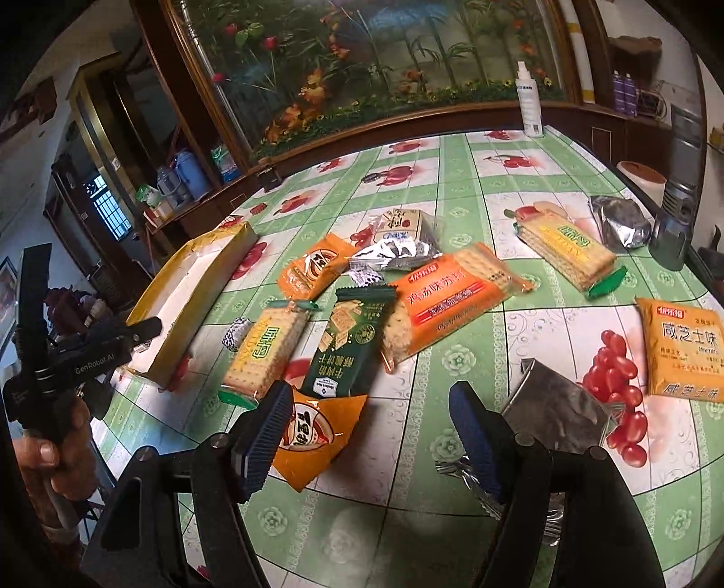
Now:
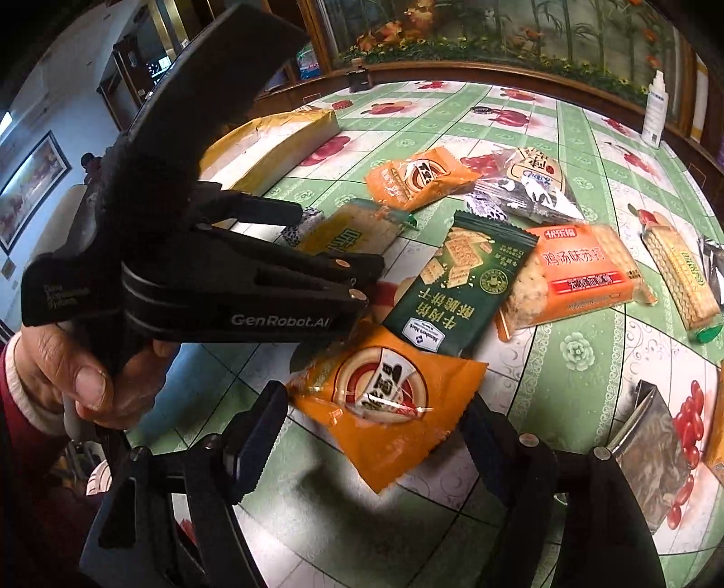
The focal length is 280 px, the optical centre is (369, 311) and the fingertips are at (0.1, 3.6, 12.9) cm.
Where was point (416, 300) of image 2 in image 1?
[317, 365]
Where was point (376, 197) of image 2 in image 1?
[287, 294]
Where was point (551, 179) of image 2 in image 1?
[407, 232]
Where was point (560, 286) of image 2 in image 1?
[422, 316]
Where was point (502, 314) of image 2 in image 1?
[383, 354]
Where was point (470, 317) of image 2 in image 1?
[352, 365]
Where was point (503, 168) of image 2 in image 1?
[372, 237]
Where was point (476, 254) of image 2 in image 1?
[351, 318]
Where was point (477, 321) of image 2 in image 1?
[357, 366]
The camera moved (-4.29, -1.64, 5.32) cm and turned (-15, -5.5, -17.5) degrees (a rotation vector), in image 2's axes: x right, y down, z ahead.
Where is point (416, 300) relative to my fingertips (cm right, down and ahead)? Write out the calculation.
Match in image 1: (317, 365)
Lens distortion: small
With the camera's turn undone = (317, 365) rotated by (15, 5.5, 17.5) degrees = (342, 278)
Parallax in x = 342 - 416 = -74 px
Pixels from centre = 342 - 369 = -27 px
Depth = (focal length × move right - pixels from centre × move ahead) / parallax = (280 × (-4.29) - (-27) × 5.32) / (-74) = (-1201.2 - (-143.64)) / (-74) = -1057.56 / (-74) = 14.3 cm
Right of the camera = (x - centre x) × depth / focal length = (416 - 369) × 14.3 / 280 = 2.4 cm
Down from the camera = (y - centre y) × depth / focal length = (300 - 311) × 14.3 / 280 = -0.6 cm
From the fingertips = (right, down, depth) - fingertips = (2.4, -0.6, 14.3) - (0.1, 3.6, 12.9) = (2.3, -4.2, 1.4) cm
Between the fingers? no
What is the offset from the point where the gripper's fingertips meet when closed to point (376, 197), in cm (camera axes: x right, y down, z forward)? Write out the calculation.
Match in image 1: (287, 294)
Lens distortion: too large to triangulate
Estimated depth ≈ 20.9 cm
Right of the camera ≈ 0.5 cm
Down from the camera ≈ -9.1 cm
From the fingertips = (right, down, depth) - fingertips = (0.5, -9.1, 20.9) - (0.1, 3.6, 12.9) = (0.4, -12.7, 8.0) cm
Between the fingers? no
